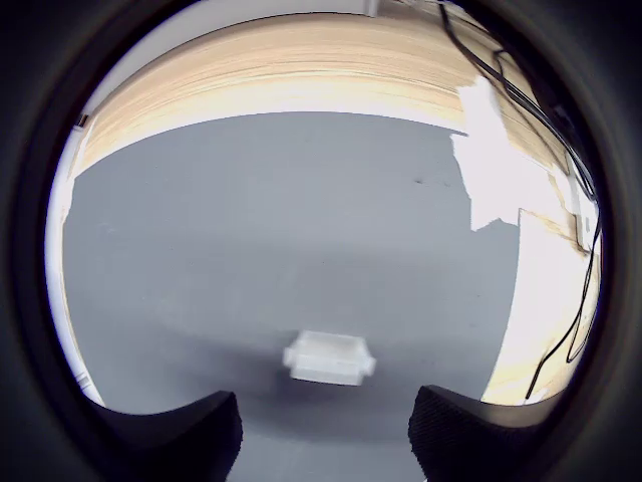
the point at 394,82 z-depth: 10.5 cm.
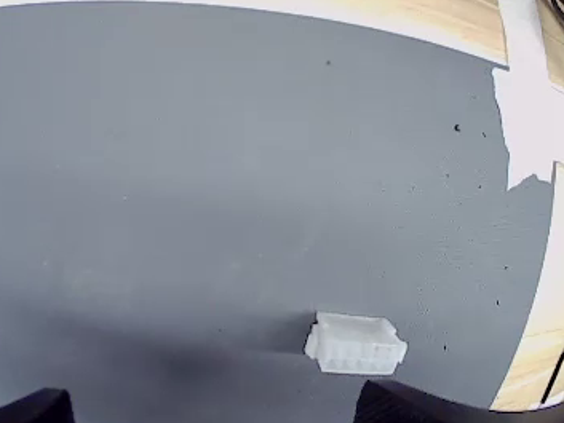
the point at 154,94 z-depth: 12.9 cm.
